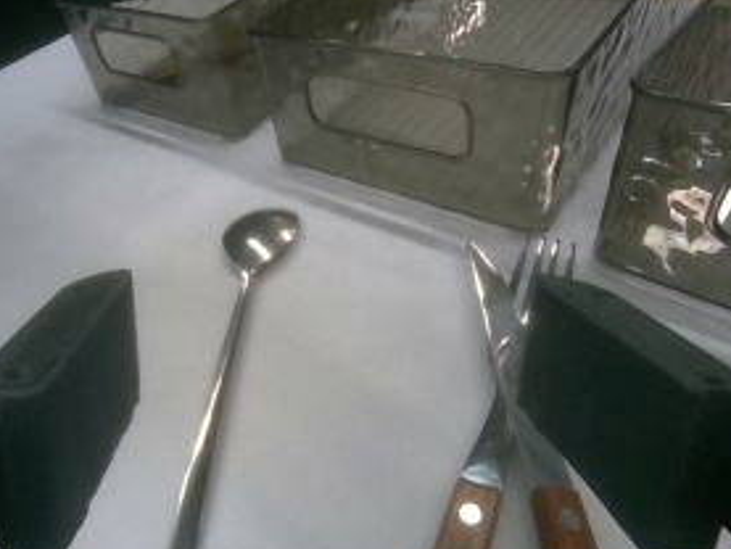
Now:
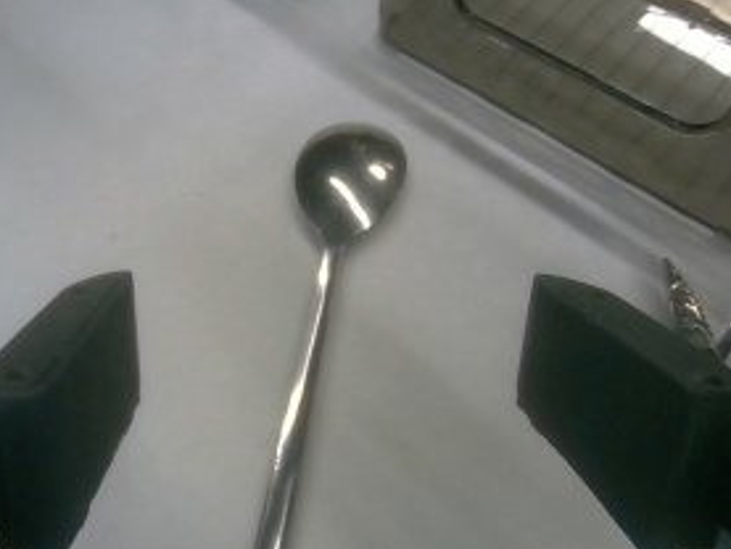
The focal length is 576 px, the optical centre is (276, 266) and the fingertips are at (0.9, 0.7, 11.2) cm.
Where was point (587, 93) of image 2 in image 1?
[402, 157]
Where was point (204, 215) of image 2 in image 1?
[160, 273]
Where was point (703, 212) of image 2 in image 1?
[499, 218]
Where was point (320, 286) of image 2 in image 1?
[240, 296]
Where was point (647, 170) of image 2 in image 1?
[454, 197]
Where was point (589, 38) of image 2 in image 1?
[398, 125]
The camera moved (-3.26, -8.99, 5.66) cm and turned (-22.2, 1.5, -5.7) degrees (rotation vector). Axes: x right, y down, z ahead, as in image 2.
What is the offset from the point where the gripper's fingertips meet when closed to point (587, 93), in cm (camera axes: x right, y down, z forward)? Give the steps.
Same point in image 1: (402, 157)
Lens distortion: small
Without the rotation = (402, 157) rotated by (22.2, -1.5, 5.7) degrees = (430, -89)
Parallax in y = -89 − 93 = -182 px
Pixels from centre = -89 − 266 = -355 px
Depth = (focal length × move down − pixels from centre × move ahead) ÷ parallax = (576 × (-8.99) − (-355) × 5.66) ÷ (-182) = (-5178.24 − (-2009.3)) ÷ (-182) = -3168.94 ÷ (-182) = 17.4 cm
Right of the camera = (x − centre x) × depth ÷ focal length = (587 − 276) × 17.4 ÷ 576 = 9.4 cm
Down from the camera = (y − centre y) × depth ÷ focal length = (93 − 266) × 17.4 ÷ 576 = -5.2 cm
From the fingertips = (right, down, depth) − fingertips = (9.4, -5.2, 17.4) − (0.9, 0.7, 11.2) = (8.5, -5.9, 6.2) cm
Between the fingers? no
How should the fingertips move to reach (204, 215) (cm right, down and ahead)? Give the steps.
Same point in image 1: (160, 273)
Lens distortion: small
Without the rotation = (160, 273) rotated by (22.2, -1.5, 5.7) degrees = (146, 25)
Parallax in y = 25 − 215 = -190 px
Pixels from centre = 25 − 266 = -241 px
Depth = (focal length × move down − pixels from centre × move ahead) ÷ parallax = (576 × (-8.99) − (-241) × 5.66) ÷ (-190) = (-5178.24 − (-1364.06)) ÷ (-190) = -3814.18 ÷ (-190) = 20.1 cm
Right of the camera = (x − centre x) × depth ÷ focal length = (204 − 276) × 20.1 ÷ 576 = -2.5 cm
Down from the camera = (y − centre y) × depth ÷ focal length = (215 − 266) × 20.1 ÷ 576 = -1.8 cm
From the fingertips = (right, down, depth) − fingertips = (-2.5, -1.8, 20.1) − (0.9, 0.7, 11.2) = (-3.4, -2.5, 8.9) cm
Between the fingers? no
